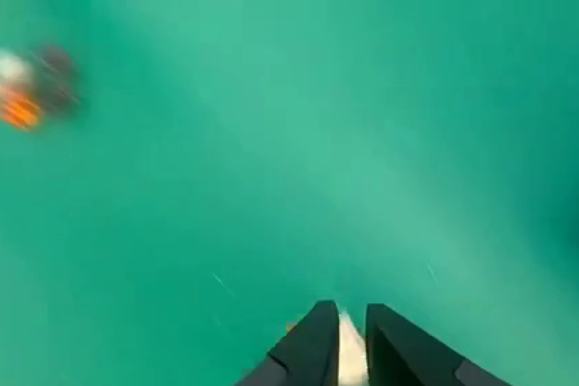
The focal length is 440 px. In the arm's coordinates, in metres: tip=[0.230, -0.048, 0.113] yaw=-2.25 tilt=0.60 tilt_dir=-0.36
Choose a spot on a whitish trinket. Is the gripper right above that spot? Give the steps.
Whitish trinket: pixel (350, 348)
Going straight down, the gripper lands at: (382, 329)
Offset right in the image: about -0.015 m
Offset up in the image: about -0.008 m
Image right, in the arm's axes = (cos(yaw), sin(yaw)) = (cos(-2.25), sin(-2.25)) = (-0.628, -0.778)
Image up, in the arm's axes = (-sin(yaw), cos(yaw)) = (0.778, -0.628)
Move = offset right * image right + offset up * image up = -0.015 * (-0.628, -0.778) + (-0.008) * (0.778, -0.628) = (0.003, 0.017) m
New position = tip + move = (0.230, -0.048) + (0.003, 0.017) = (0.233, -0.031) m
Distance to move = sqrt(0.003^2 + 0.017^2) = 0.017 m
Lined up (within 0.02 m)? 0.017 < 0.02, so yes
